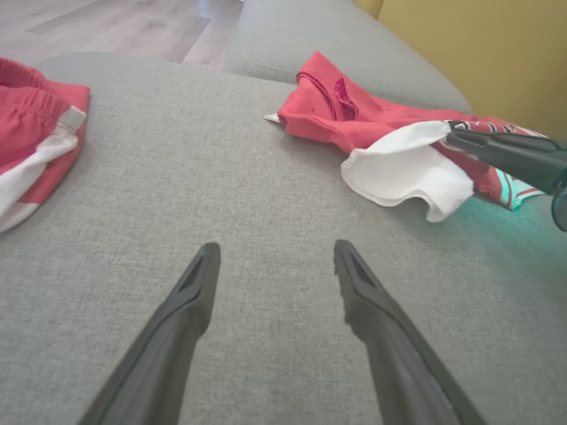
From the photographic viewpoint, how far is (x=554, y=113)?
1.871ft

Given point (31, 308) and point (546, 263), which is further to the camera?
point (546, 263)

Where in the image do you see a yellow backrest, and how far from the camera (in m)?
(518, 54), 0.617 m

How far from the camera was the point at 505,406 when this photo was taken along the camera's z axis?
0.473ft

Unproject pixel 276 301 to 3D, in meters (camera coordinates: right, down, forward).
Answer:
(-0.004, 0.048, 0.154)

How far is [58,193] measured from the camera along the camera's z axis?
17.2 cm

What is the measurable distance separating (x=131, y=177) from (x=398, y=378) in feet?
0.634

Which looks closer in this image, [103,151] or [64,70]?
[103,151]

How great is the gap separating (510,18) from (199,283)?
90.5cm

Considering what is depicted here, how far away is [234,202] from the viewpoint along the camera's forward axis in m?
0.195

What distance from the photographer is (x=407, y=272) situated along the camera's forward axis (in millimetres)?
185

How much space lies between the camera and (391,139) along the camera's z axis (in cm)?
22.4

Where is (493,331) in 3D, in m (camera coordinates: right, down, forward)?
(0.127, 0.072, 0.170)

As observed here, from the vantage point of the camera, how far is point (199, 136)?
9.50 inches

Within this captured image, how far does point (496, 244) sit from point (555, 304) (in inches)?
2.11

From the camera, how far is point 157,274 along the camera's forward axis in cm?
15.1

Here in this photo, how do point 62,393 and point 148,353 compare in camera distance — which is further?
point 62,393

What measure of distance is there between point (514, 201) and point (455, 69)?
0.719m

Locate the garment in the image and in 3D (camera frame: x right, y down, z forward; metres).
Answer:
(346, 111), at (0.062, -0.098, 0.287)
